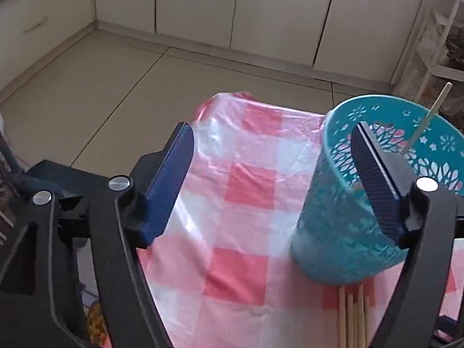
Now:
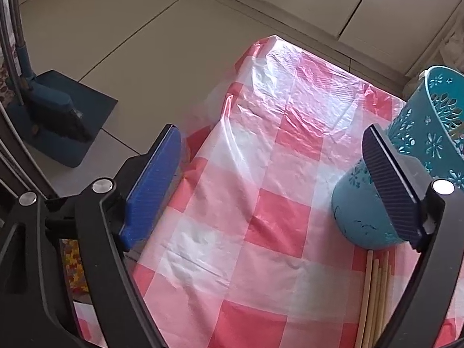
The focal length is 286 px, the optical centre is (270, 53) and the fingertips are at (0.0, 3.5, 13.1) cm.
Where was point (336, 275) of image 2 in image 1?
[306, 317]
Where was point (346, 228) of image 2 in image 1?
[306, 271]
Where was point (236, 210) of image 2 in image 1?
[192, 269]
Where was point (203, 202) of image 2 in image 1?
[160, 265]
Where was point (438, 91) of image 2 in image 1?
[367, 120]
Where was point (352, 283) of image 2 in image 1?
[325, 322]
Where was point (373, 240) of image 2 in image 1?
[344, 276]
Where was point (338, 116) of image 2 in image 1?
[292, 159]
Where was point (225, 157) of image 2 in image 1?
[175, 223]
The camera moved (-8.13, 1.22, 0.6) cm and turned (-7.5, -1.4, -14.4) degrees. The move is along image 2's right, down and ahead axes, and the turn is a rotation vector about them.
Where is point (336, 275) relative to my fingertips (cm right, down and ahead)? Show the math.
Same point in image 1: (306, 317)
Lens distortion: too large to triangulate
Depth by eye ≈ 19.6 cm
Right of the camera ≈ 6.1 cm
Down from the camera ≈ 20.2 cm
From the fingertips = (right, down, depth) - fingertips = (6.1, 20.2, 19.6) - (0.0, 3.5, 13.1) = (6.1, 16.7, 6.5) cm
Is that point where the fingertips would close? no
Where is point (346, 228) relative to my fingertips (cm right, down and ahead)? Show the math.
Same point in image 1: (306, 271)
Lens distortion: too large to triangulate
Depth by eye ≈ 23.0 cm
Right of the camera ≈ 7.3 cm
Down from the camera ≈ 16.8 cm
From the fingertips = (right, down, depth) - fingertips = (7.3, 16.8, 23.0) - (0.0, 3.5, 13.1) = (7.3, 13.3, 9.9) cm
Is that point where the fingertips would close? no
